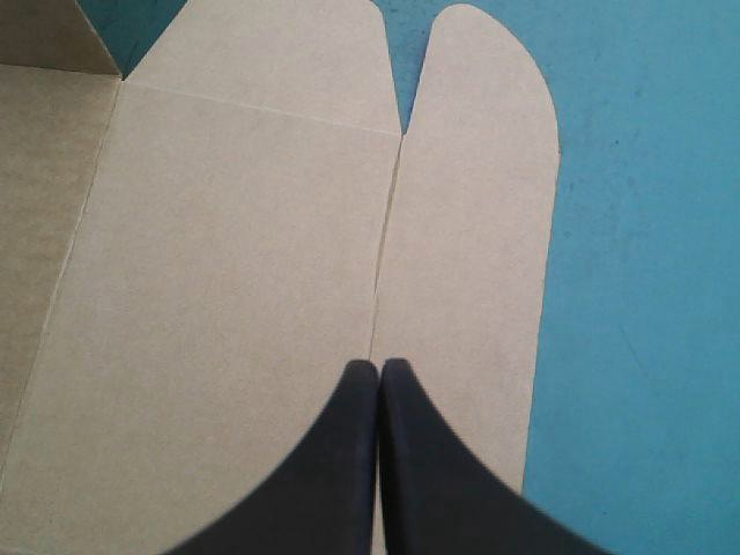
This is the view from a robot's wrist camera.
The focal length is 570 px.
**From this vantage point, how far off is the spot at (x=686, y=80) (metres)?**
0.385 meters

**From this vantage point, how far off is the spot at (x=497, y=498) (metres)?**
0.071 meters

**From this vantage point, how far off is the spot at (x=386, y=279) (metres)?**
0.350 meters

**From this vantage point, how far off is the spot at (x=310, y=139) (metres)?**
0.371 meters

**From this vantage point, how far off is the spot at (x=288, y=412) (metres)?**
0.330 meters

